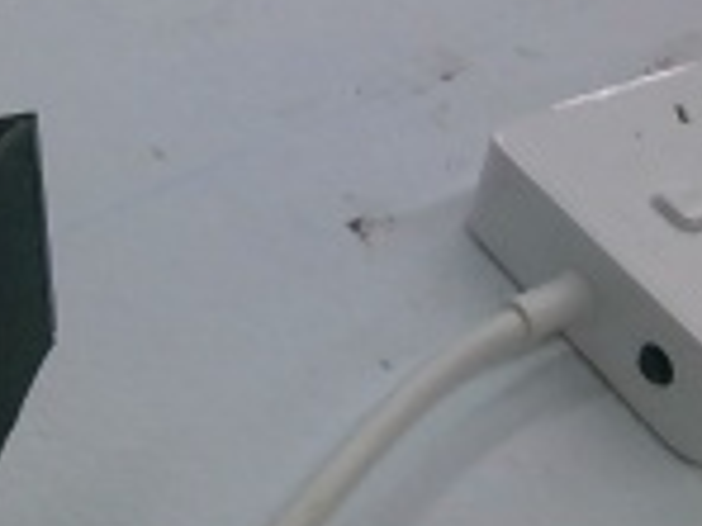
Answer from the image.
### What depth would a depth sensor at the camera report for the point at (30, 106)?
11.1 inches

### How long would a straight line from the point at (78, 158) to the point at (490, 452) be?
5.2 inches

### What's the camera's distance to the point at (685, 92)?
10.6 inches

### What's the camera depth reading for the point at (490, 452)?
8.5 inches

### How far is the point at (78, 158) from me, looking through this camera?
10.6 inches

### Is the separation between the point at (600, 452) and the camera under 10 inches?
Yes

